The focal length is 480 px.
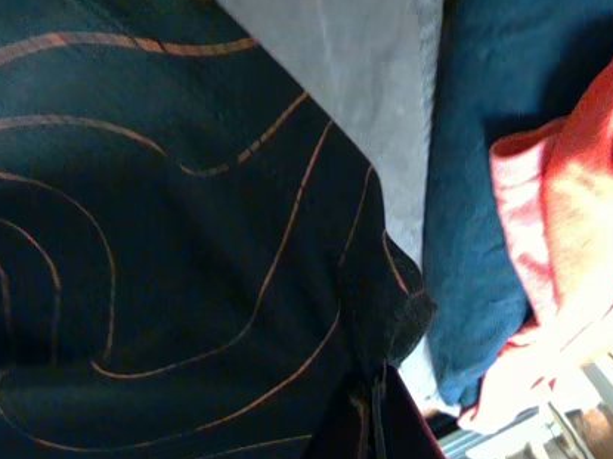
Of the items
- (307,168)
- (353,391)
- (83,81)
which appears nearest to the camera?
(353,391)

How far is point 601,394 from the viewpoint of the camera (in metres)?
1.274

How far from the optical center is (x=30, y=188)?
0.475ft

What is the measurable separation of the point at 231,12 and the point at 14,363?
132mm

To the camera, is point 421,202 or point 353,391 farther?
point 421,202

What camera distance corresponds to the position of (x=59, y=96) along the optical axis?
0.132 m

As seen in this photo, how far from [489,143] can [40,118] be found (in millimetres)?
129

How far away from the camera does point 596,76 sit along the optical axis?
13.2 cm

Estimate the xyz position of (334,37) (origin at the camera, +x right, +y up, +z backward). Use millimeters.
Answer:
(9, 56, -141)

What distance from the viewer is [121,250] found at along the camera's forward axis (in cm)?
16.0

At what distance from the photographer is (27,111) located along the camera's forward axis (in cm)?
13.2

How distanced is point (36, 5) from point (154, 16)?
2.5 centimetres

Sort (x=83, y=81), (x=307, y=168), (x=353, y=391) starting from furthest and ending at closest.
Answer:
(x=307, y=168) → (x=83, y=81) → (x=353, y=391)

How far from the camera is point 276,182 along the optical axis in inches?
6.20

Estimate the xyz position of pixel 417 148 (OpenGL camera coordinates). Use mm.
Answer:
(40, 29, -168)

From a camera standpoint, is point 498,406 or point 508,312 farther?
point 498,406

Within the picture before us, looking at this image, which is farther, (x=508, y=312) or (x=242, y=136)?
(x=508, y=312)

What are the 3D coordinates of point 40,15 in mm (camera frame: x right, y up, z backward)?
(-62, 50, -121)

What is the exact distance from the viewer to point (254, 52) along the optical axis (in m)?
0.140

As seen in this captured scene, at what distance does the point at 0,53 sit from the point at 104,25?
0.024 meters

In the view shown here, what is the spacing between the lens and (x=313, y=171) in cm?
15.8

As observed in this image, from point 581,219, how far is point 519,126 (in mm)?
39
